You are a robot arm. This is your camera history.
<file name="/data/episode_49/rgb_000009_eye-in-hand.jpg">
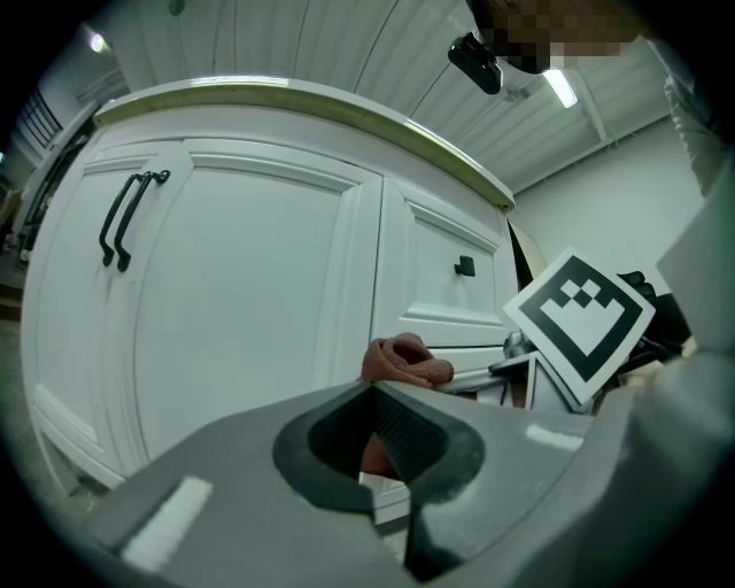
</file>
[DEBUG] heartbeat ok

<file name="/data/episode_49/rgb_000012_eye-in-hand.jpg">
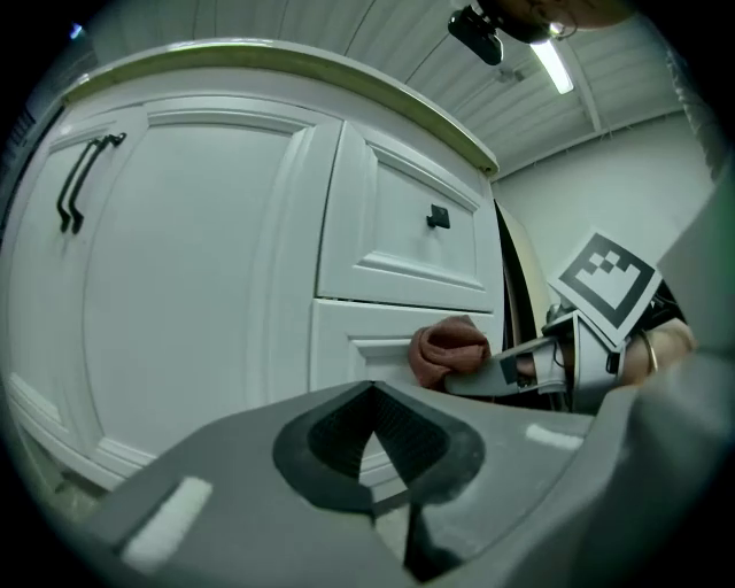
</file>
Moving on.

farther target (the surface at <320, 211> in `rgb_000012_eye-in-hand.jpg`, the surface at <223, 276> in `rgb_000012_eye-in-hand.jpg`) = The surface at <320, 211> in `rgb_000012_eye-in-hand.jpg`
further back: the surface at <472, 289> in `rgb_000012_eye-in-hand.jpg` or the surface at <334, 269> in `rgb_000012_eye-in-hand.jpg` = The surface at <472, 289> in `rgb_000012_eye-in-hand.jpg`
